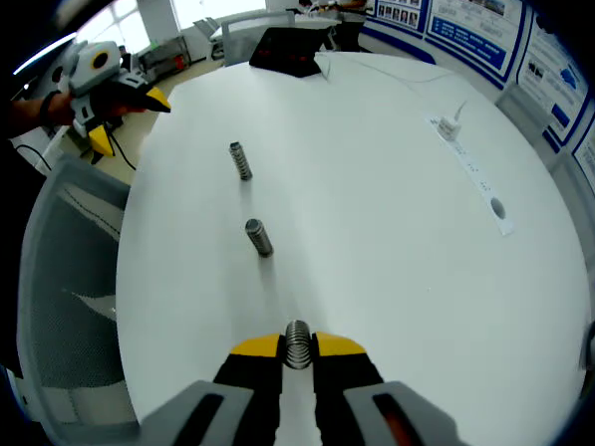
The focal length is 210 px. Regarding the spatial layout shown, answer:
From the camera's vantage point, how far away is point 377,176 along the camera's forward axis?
0.843 feet

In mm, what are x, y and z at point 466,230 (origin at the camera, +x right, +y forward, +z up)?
(227, 213, -6)

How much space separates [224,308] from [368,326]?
14.1 cm

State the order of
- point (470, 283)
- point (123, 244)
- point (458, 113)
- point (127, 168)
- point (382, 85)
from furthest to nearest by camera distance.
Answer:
point (127, 168), point (382, 85), point (458, 113), point (123, 244), point (470, 283)

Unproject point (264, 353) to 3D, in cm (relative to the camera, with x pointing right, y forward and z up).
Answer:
(-1.4, 7.7, -5.6)

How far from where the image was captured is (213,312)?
18.6cm

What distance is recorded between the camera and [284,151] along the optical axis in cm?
28.5

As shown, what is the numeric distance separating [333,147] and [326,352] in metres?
0.267

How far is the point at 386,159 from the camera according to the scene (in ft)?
0.893

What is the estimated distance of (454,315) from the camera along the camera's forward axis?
16.6cm

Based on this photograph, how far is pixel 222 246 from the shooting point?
0.220 meters

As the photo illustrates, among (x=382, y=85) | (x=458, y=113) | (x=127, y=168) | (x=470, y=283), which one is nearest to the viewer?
(x=470, y=283)

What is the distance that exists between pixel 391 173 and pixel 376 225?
0.288ft

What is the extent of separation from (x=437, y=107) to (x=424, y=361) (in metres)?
0.520

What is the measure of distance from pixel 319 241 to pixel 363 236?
4.8cm

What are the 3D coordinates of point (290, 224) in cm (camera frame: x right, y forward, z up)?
(-0.8, 22.9, -0.2)

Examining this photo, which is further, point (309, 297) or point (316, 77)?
point (316, 77)

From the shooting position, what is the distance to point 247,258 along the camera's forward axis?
212 mm

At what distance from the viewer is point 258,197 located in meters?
0.248

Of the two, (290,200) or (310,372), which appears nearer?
(310,372)

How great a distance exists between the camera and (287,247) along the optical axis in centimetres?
21.6

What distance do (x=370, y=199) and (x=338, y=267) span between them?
94 mm

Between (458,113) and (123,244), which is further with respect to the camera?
(458,113)
